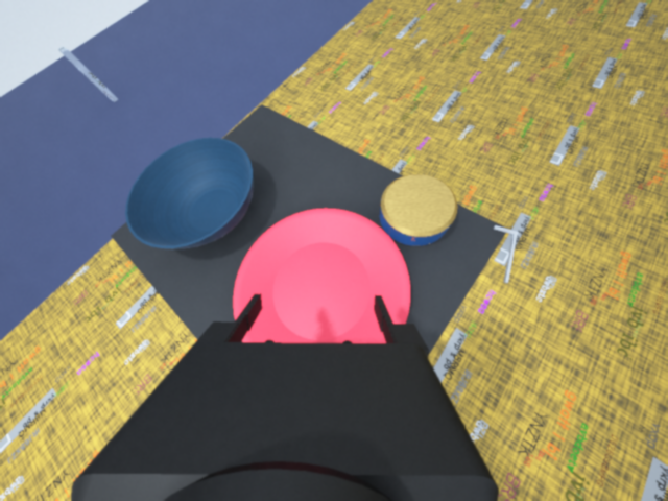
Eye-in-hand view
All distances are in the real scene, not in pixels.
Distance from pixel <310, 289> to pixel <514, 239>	0.242 m
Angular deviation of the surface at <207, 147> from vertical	23°
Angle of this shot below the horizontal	67°
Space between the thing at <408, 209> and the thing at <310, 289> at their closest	0.005 m
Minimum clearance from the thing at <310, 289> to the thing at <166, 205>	0.032 m
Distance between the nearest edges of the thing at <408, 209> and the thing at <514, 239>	0.051 m
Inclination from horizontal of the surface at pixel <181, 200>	38°
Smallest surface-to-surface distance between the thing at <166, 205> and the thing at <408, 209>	0.158 m
